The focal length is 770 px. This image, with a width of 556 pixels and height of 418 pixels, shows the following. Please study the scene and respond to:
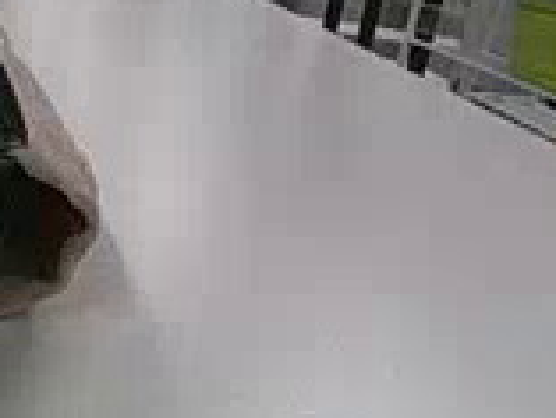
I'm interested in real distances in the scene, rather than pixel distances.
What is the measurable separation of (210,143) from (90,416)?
8.56 inches

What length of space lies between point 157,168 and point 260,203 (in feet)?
0.158

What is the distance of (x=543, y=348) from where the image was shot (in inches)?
10.17

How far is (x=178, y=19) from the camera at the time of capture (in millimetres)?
679

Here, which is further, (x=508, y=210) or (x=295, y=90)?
(x=295, y=90)

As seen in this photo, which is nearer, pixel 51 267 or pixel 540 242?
pixel 51 267

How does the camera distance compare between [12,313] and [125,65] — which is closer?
[12,313]

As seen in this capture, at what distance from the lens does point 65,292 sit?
9.01 inches

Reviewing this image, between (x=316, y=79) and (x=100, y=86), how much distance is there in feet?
0.625

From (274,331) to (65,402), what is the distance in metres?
0.069

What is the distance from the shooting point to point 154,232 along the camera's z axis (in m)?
0.277

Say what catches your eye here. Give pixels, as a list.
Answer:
- towel (72,207)

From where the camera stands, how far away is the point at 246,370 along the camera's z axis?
0.213 meters

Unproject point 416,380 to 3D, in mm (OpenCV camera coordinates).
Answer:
(40, 49, 226)

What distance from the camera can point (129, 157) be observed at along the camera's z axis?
1.113 ft

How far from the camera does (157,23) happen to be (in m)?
0.646

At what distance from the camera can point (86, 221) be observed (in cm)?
21.4

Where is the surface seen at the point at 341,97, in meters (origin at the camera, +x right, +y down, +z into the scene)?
(0.044, -0.078, 0.528)
